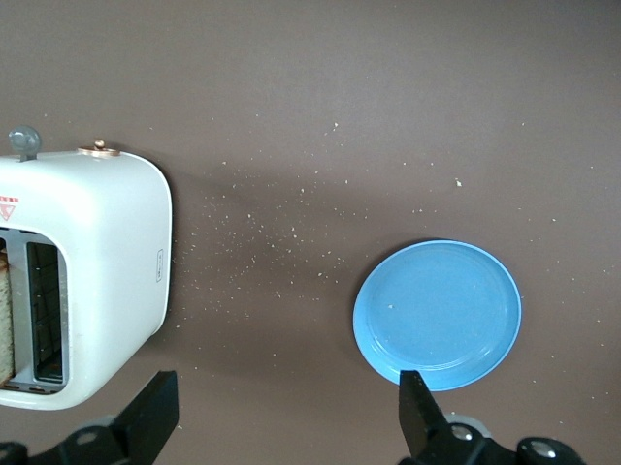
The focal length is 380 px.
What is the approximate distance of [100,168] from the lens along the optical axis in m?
0.34

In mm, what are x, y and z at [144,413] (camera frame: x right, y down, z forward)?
(-55, 57, 120)

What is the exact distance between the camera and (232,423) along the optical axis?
523 millimetres

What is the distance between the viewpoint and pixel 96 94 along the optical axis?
415 millimetres

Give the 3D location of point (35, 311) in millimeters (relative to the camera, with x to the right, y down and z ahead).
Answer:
(-235, 63, 315)

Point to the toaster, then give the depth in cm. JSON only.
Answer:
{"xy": [82, 276], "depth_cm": 29.7}

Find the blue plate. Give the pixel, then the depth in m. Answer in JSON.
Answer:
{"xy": [437, 314], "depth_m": 0.463}

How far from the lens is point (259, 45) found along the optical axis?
39.8 cm

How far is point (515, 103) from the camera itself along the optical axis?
404 millimetres

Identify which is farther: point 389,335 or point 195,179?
point 389,335

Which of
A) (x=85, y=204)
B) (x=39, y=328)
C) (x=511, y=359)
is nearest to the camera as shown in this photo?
(x=85, y=204)

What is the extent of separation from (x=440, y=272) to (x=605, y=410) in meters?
0.31

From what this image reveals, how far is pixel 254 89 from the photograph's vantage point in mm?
409

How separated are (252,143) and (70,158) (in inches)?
7.00

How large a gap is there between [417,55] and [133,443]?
41.4cm

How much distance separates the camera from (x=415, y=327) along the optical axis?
469 millimetres

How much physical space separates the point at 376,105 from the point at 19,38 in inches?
15.43

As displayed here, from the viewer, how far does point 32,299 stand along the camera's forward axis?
1.019ft

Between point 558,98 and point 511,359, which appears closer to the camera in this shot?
point 558,98
